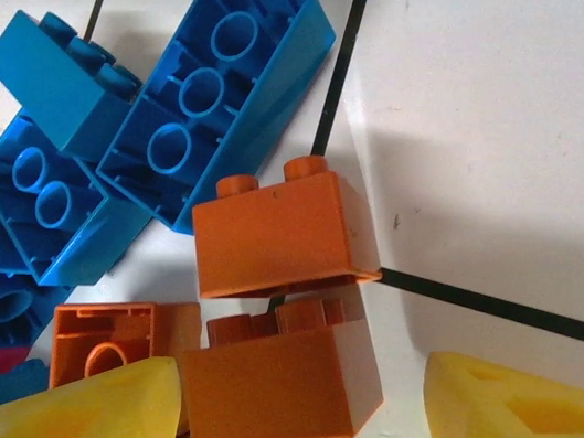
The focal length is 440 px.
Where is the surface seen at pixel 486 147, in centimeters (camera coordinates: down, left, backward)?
(-1.7, -4.5, -10.1)

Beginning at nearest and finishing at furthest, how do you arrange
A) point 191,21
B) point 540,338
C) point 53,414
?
point 53,414, point 540,338, point 191,21

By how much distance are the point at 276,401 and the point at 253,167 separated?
0.196 feet

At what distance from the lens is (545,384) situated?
74 millimetres

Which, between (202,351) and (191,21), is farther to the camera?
(191,21)

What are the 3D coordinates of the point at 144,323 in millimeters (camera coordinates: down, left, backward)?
(28, 40, -116)

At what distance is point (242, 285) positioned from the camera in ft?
0.274

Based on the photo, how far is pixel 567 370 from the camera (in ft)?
0.290

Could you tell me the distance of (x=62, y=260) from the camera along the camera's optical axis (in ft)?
0.371

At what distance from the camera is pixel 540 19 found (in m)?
0.101

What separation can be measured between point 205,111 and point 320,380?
6.6cm

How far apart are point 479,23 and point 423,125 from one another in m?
0.028

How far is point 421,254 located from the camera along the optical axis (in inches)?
4.04

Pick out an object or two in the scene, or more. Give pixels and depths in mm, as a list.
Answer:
- small orange brick [280,391]: 78 mm
- long blue brick [219,93]: 109 mm

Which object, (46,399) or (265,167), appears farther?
(265,167)

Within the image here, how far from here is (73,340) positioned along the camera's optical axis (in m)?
0.112

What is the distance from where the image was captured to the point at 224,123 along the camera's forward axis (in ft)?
0.354

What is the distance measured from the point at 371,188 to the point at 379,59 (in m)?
0.035
